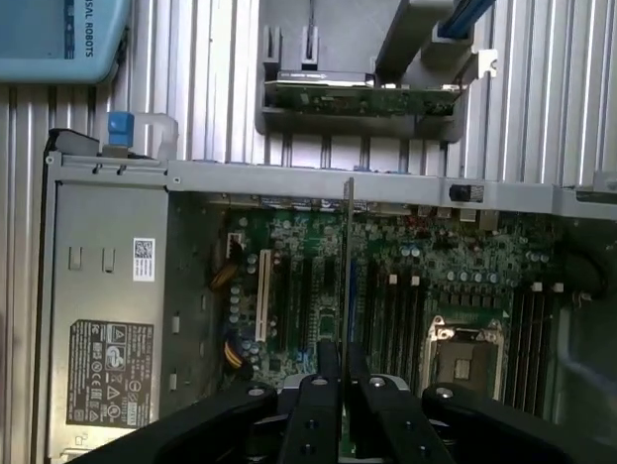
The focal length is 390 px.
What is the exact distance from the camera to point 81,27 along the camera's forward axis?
0.350 metres

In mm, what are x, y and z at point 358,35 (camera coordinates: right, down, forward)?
(49, -193, 382)

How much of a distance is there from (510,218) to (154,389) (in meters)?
0.335

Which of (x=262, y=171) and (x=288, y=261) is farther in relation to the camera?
(x=288, y=261)

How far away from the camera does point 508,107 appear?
15.44 inches

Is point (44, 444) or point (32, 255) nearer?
point (44, 444)

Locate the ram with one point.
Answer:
(347, 262)

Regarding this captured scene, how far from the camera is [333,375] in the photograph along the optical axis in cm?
11.7

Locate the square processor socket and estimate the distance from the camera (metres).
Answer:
(465,355), 0.373 metres

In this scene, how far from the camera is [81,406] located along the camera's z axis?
23.0 cm

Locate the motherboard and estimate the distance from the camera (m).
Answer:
[430, 281], 0.371 m

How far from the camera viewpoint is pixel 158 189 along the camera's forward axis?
0.740 feet

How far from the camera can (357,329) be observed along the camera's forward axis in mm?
373

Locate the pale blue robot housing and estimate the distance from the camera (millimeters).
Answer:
(58, 39), 355 millimeters

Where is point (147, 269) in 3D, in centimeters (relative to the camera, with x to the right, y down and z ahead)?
(-9.5, 2.2, 22.9)

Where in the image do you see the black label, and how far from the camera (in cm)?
[109,374], 23.0 cm

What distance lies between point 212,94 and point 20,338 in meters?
0.316

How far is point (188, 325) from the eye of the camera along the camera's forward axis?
282mm

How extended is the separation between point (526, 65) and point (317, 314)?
12.84 inches

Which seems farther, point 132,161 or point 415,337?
point 415,337

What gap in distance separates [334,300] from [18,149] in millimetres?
352

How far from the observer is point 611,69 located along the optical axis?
391 mm
